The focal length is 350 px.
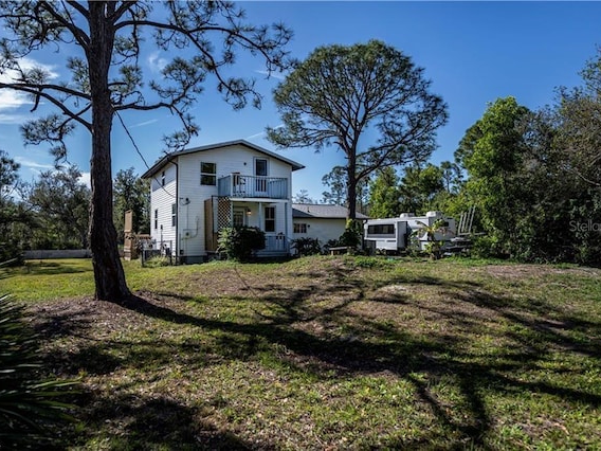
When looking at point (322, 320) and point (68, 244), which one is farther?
point (68, 244)

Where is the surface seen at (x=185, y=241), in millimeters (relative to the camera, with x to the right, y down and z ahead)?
(-5758, 817, 17680)

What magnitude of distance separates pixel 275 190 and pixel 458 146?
23092 mm

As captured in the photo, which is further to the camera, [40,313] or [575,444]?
[40,313]

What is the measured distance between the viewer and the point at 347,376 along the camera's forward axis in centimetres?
436

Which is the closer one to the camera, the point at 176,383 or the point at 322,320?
the point at 176,383

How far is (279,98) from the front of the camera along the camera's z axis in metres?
20.4

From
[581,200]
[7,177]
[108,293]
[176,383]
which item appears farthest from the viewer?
[7,177]

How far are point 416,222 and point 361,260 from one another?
7532 millimetres

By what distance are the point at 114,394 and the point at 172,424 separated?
102 centimetres

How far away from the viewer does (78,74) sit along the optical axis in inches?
365

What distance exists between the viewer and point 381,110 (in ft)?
67.2

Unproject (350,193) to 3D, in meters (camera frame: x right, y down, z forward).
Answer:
(2.93, -1.89, 20.78)

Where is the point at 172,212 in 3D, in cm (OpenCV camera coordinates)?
(-673, -70, 1858)

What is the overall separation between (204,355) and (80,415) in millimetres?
1822

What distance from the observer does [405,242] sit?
18.8 m

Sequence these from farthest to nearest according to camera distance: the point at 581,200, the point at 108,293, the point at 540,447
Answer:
the point at 581,200 > the point at 108,293 > the point at 540,447

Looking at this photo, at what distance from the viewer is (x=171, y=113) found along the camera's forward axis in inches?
377

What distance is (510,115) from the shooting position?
47.4 feet

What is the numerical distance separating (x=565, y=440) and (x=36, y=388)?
12.9 feet

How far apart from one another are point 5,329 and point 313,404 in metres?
2.74

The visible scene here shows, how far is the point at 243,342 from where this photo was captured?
5542mm

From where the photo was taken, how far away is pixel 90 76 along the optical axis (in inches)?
290
